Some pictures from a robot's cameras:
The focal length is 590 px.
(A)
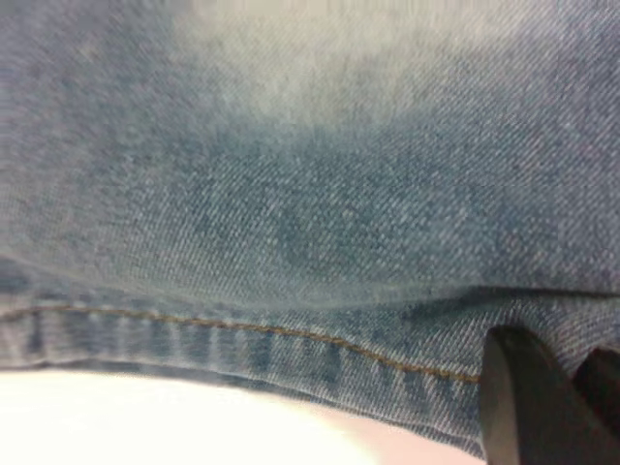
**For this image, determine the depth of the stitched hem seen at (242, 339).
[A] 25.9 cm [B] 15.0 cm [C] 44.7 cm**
[B] 15.0 cm

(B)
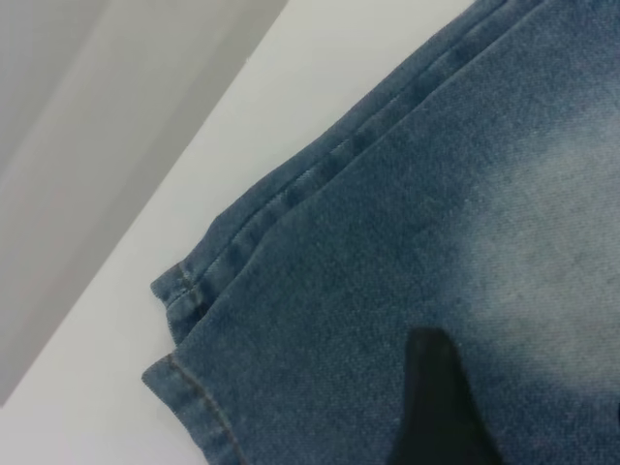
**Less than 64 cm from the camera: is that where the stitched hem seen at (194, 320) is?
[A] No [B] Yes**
[B] Yes

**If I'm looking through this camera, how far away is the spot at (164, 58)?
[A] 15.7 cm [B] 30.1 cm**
[B] 30.1 cm

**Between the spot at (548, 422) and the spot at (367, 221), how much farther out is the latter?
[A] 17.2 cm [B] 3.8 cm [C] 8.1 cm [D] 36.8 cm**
[B] 3.8 cm

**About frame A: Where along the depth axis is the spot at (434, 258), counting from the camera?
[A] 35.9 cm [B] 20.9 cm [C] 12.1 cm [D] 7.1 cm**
[C] 12.1 cm

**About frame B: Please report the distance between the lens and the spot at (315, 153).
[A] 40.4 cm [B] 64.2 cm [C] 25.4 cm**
[C] 25.4 cm

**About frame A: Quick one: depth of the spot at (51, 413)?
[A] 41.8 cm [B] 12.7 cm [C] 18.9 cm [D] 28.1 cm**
[C] 18.9 cm

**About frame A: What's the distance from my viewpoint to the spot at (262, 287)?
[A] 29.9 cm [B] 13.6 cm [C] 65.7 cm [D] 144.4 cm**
[B] 13.6 cm

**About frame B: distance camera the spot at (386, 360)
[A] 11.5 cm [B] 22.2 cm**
[B] 22.2 cm

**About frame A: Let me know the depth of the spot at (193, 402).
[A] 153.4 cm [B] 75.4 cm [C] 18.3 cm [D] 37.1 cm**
[C] 18.3 cm

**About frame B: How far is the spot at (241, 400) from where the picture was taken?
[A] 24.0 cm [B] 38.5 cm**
[A] 24.0 cm

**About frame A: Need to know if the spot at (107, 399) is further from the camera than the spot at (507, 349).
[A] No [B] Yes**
[B] Yes

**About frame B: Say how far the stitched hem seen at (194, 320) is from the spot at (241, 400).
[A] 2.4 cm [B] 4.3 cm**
[B] 4.3 cm

